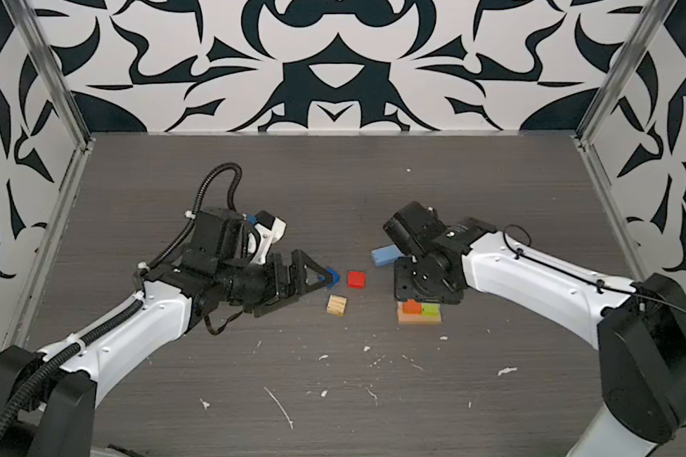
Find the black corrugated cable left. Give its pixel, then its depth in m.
(131, 302), 0.571 m
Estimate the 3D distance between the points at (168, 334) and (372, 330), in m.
0.44
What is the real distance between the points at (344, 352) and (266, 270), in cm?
24.4
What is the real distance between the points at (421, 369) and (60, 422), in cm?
61.5
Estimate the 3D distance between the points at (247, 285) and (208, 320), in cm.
7.0
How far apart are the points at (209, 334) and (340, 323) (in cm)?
29.5
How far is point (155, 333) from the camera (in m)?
0.58
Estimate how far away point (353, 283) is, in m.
0.98
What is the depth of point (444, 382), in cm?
87.8
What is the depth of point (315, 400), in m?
0.86
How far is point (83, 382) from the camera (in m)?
0.45
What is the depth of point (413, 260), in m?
0.83
